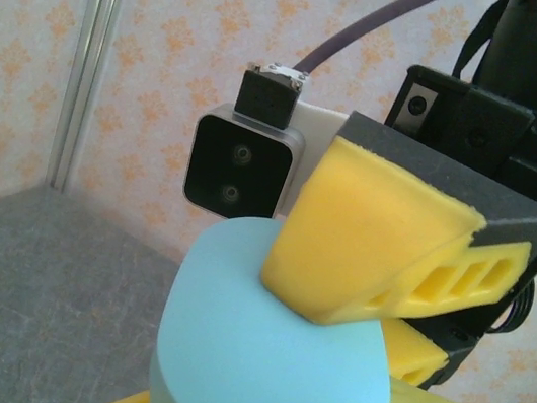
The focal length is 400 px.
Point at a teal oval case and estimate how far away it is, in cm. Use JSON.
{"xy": [269, 398], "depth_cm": 5.5}
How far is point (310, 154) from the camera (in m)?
0.167
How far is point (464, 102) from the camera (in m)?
0.117
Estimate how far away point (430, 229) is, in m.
0.067
